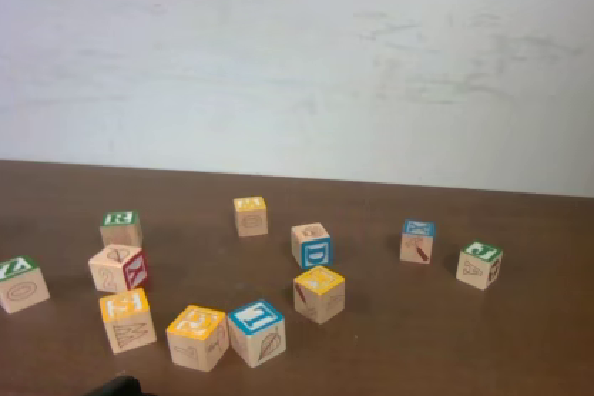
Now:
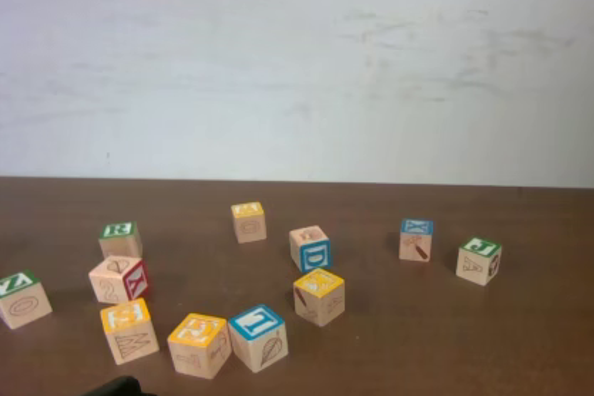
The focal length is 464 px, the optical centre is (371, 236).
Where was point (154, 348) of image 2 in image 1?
[152, 338]
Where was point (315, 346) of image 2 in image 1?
[313, 344]
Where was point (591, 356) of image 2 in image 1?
[589, 365]
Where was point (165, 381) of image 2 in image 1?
[162, 371]
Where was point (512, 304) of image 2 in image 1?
[511, 309]
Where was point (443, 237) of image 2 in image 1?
[445, 239]
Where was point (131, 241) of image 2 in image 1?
[132, 230]
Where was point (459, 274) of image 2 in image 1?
[459, 277]
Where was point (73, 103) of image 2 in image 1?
[78, 89]
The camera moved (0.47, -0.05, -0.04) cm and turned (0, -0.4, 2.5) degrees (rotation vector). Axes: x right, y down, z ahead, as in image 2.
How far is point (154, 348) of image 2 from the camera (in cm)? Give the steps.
Match in image 1: (152, 338)
Lens distortion: small
Without the rotation = (152, 338) rotated by (0, 0.4, -2.5) degrees = (161, 347)
Shift in x = 161 - 154 = 7 px, too small to triangulate
Estimated depth: about 34.8 cm
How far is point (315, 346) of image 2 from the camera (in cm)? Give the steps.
Match in image 1: (313, 344)
Lens distortion: small
Without the rotation = (313, 344) rotated by (0, 0.4, -2.5) degrees = (321, 346)
Shift in x = 321 - 315 = 6 px, too small to triangulate
Estimated depth: about 35.9 cm
